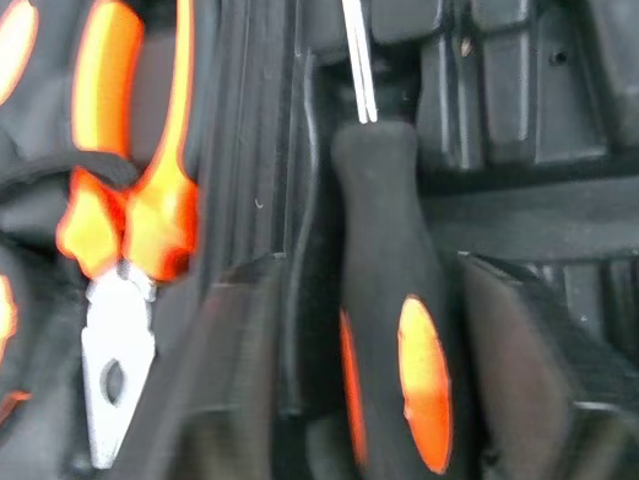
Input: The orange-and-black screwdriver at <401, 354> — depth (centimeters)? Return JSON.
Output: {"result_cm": 7.8}
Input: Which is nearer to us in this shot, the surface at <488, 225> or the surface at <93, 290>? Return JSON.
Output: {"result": "surface at <488, 225>"}
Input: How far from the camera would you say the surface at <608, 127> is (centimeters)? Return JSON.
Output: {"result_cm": 9.2}
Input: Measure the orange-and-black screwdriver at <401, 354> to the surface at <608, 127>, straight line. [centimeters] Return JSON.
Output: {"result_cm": 6.1}
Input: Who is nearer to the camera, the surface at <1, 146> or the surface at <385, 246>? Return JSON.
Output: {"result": "surface at <385, 246>"}
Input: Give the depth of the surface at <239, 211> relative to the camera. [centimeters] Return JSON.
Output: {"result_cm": 10.8}
